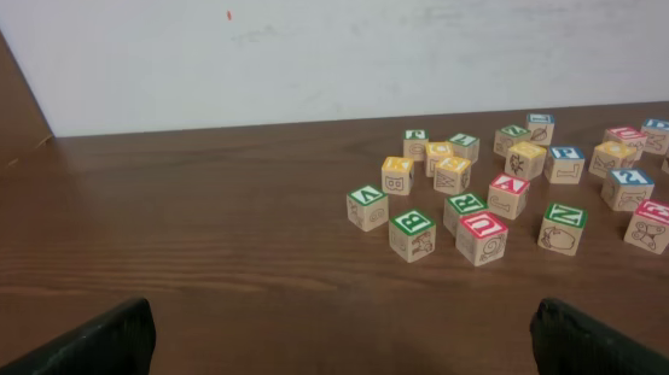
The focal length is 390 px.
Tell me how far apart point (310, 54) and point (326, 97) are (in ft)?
0.220

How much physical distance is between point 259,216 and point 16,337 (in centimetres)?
21.9

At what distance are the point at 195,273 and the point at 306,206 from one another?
0.131 m

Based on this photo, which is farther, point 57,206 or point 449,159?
point 57,206

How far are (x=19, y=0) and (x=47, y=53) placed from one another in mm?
74

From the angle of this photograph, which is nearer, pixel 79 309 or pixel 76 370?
pixel 76 370

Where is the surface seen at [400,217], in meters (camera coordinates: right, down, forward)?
(0.058, 0.026, 0.346)

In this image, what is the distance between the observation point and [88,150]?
61.2cm

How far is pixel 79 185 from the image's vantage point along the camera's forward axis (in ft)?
1.698

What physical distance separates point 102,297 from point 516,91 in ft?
1.903

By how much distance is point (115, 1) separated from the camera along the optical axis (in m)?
0.549

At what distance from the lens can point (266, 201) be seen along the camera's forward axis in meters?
0.441

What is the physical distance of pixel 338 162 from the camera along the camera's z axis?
50.2 cm

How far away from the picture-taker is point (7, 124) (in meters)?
0.592

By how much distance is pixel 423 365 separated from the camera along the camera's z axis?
0.258 m

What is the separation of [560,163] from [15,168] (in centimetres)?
73.0

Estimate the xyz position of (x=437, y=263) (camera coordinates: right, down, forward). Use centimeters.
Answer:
(8.8, 6.5, 33.5)

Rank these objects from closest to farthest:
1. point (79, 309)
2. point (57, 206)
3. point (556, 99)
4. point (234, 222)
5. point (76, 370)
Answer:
1. point (76, 370)
2. point (79, 309)
3. point (234, 222)
4. point (57, 206)
5. point (556, 99)

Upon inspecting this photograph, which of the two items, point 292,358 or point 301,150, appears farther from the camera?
point 301,150

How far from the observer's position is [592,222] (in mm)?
359

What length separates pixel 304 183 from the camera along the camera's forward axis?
466mm

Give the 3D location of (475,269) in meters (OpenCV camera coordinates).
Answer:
(0.117, 0.068, 0.324)

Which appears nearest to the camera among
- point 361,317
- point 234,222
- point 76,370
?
point 76,370
